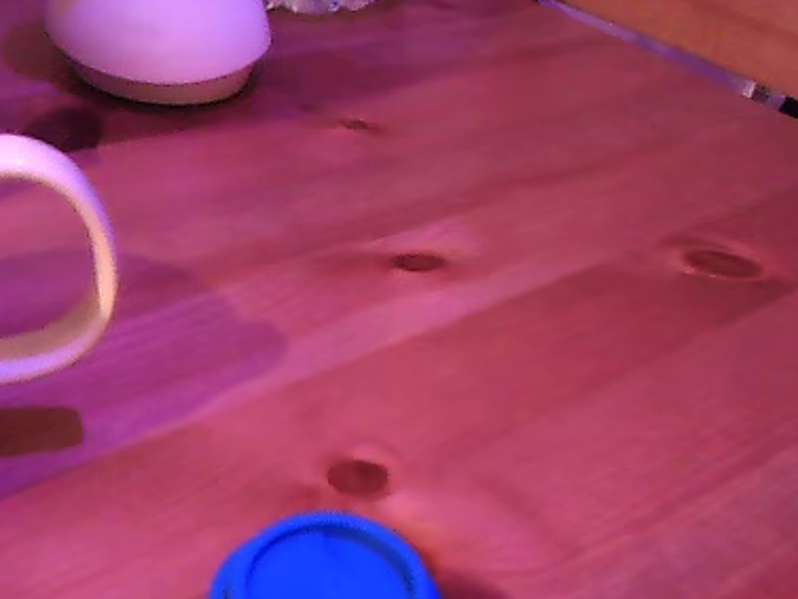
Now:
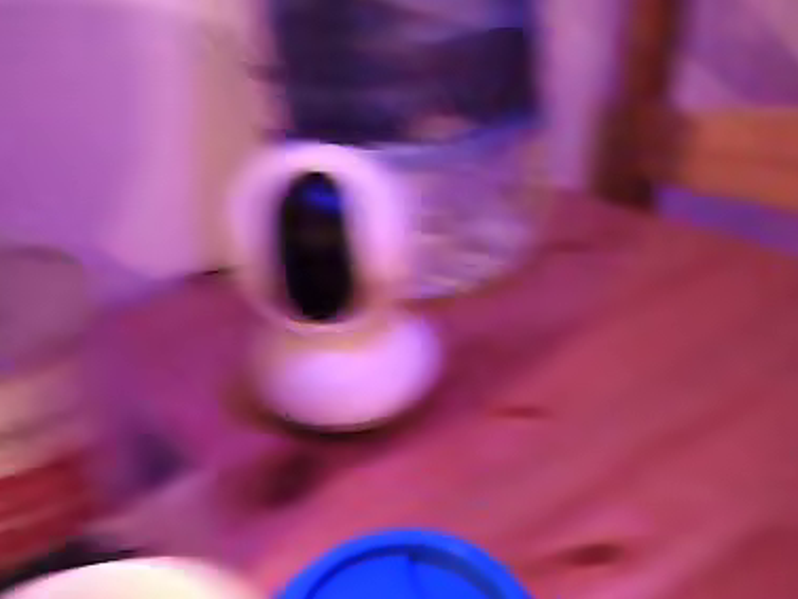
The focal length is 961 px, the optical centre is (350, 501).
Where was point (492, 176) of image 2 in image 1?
out of view
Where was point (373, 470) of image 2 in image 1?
[173, 143]
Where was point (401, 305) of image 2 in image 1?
out of view
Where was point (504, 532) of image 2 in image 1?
[321, 225]
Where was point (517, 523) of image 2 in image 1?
[338, 220]
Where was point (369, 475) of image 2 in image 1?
[167, 146]
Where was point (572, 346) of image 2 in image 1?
[424, 83]
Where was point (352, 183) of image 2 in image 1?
out of view
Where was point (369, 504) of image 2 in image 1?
[161, 172]
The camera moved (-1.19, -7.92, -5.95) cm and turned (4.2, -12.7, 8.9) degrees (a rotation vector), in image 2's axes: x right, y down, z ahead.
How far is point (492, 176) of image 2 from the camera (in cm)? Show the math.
Same point in image 1: out of view, so can't triangulate
Depth by eye ≈ 49.9 cm
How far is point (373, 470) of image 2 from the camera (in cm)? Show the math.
Same point in image 1: (173, 143)
Lens distortion: small
With the camera's turn undone = (173, 143) rotated by (-4.2, 12.7, -8.9) degrees = (343, 242)
Parallax in y = 242 − 470 = -228 px
Pixels from centre = 242 − 501 = -259 px
Depth = (focal length × move down − pixels from centre × move ahead) / parallax = (961 × (-7.92) − (-259) × (-5.95)) / (-228) = (-7611.12 − 1541.05) / (-228) = -9152.17 / (-228) = 40.1 cm
